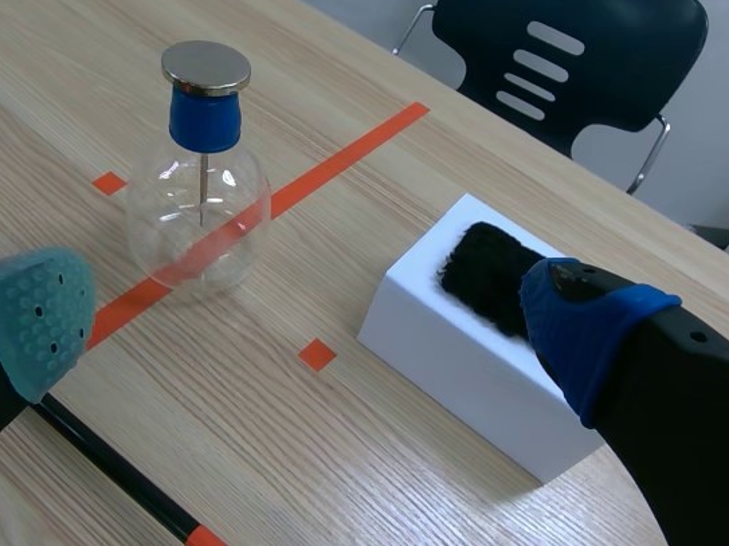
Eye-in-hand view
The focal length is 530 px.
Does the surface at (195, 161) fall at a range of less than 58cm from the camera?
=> yes
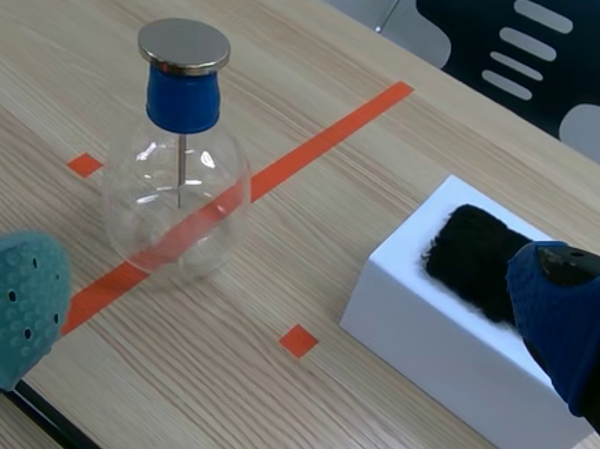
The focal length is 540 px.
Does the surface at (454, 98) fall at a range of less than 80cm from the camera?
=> yes
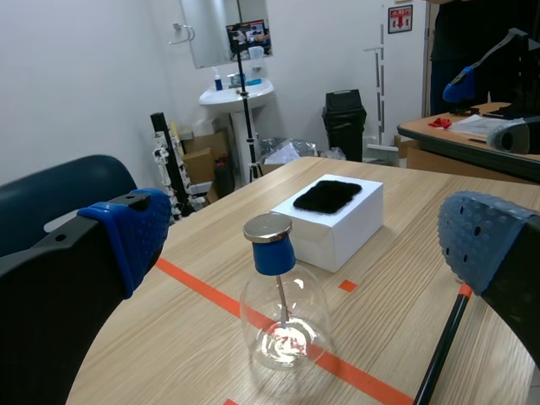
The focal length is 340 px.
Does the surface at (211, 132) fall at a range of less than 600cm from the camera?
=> yes
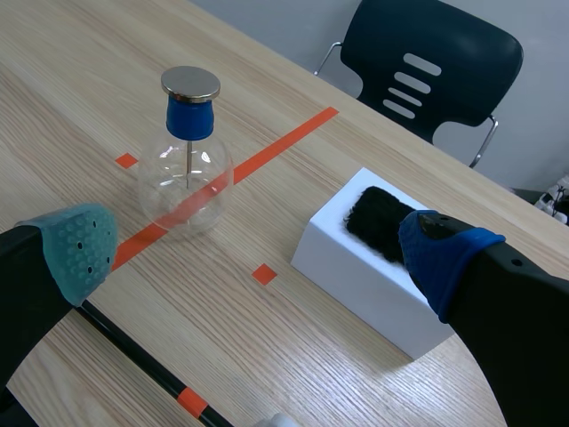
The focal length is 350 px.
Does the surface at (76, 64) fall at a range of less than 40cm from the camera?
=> no
